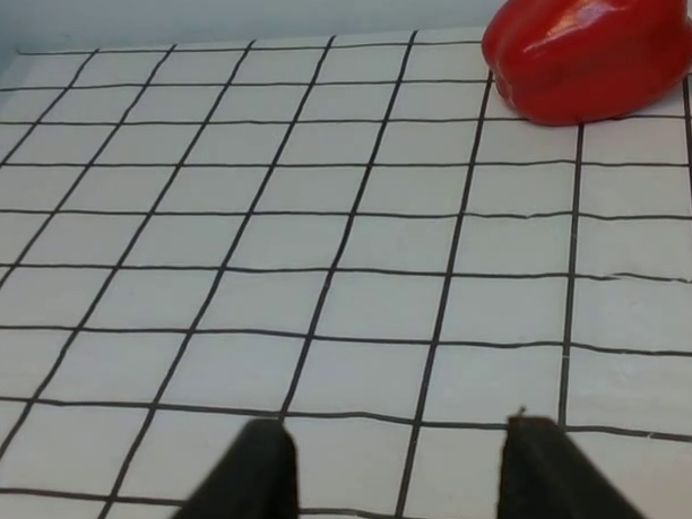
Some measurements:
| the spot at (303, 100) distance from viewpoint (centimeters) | 51.7 |
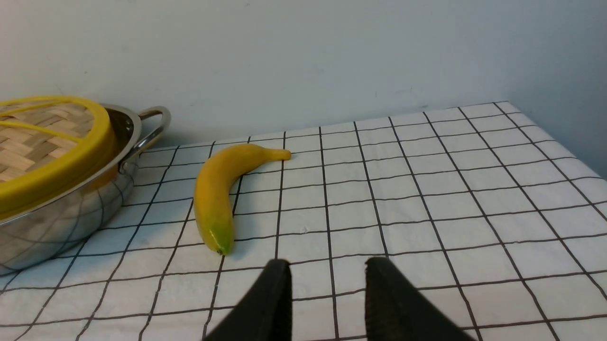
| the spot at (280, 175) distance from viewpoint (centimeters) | 49.8 |
